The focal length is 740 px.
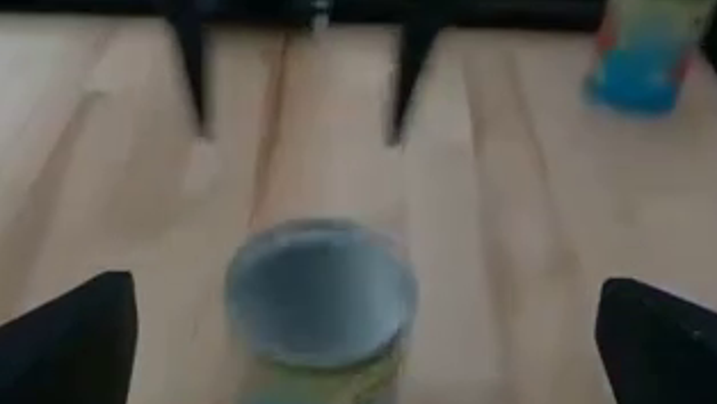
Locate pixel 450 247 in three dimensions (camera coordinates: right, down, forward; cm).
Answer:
(5.1, 2.6, 42.2)

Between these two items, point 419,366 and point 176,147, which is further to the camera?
point 176,147

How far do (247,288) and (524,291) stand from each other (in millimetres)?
188

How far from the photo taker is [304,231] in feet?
0.936

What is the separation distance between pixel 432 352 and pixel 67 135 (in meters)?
0.288

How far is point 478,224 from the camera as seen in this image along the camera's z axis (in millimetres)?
437

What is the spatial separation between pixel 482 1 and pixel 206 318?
0.390m

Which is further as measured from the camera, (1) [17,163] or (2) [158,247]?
(1) [17,163]

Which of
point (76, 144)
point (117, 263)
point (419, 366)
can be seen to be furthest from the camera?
point (76, 144)

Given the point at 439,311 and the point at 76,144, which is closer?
the point at 439,311

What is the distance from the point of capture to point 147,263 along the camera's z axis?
400 millimetres

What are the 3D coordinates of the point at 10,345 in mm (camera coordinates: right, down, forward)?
(-38, 15, 78)

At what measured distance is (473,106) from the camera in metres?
0.534

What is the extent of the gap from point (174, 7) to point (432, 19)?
0.095m

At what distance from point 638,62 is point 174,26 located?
35.1cm

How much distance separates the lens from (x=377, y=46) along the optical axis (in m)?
0.594

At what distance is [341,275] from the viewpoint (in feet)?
0.890

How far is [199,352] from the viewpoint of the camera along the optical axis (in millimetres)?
356

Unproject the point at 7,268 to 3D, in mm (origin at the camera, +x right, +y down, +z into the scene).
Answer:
(-191, 36, 391)

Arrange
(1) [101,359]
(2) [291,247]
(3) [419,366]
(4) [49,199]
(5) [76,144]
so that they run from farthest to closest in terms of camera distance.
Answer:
(5) [76,144] > (4) [49,199] > (3) [419,366] > (2) [291,247] > (1) [101,359]

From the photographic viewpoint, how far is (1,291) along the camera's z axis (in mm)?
378

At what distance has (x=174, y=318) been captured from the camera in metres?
0.372

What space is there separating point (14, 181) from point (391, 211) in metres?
0.234
